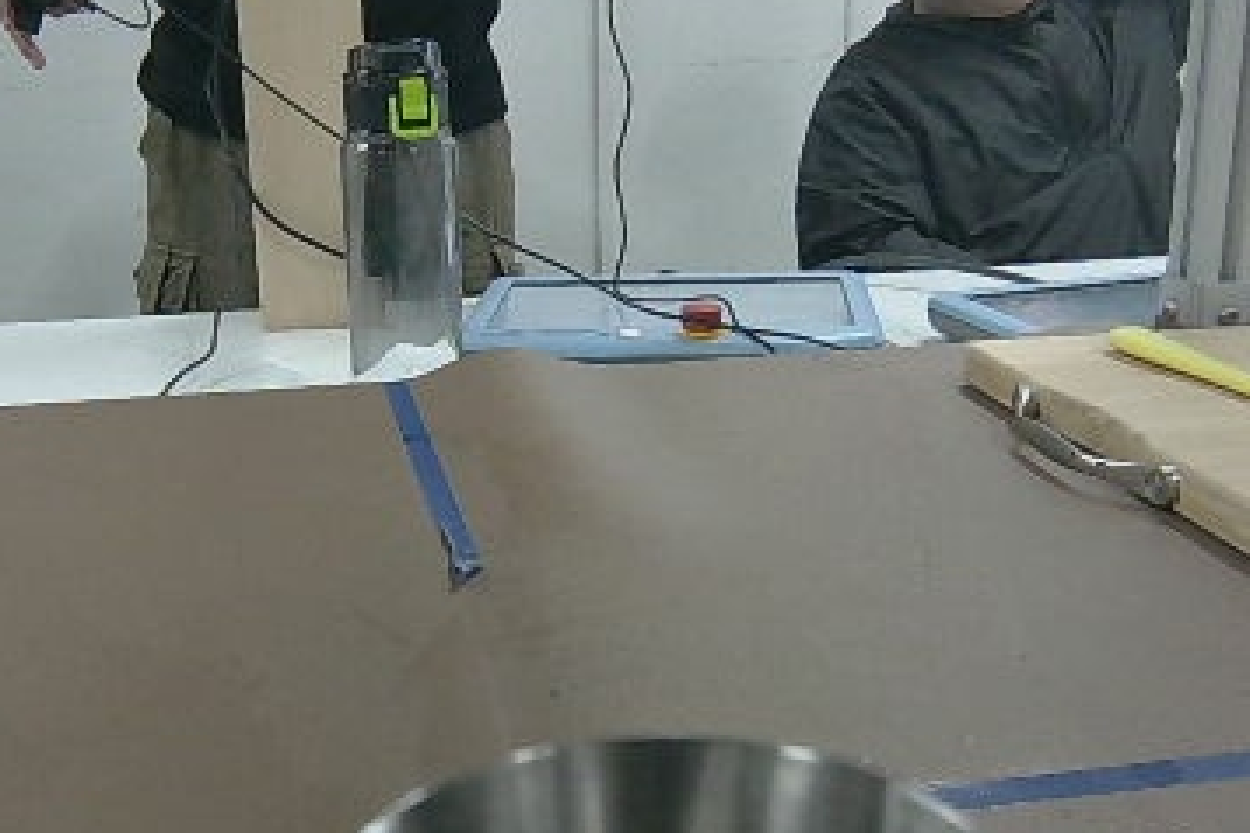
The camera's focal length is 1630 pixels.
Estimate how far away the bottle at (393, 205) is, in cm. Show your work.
Physical span ≈ 6.4 cm
Endpoints: (343, 208), (451, 203)
Span in the image = √((451 − 343)² + (208 − 203)²) = 108 px
Distance = focal length × physical span ÷ span in the image = 1630 × 6.4 ÷ 108 = 96.6 cm
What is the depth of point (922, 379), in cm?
70.5
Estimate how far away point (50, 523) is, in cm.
54.8
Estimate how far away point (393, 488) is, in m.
0.577
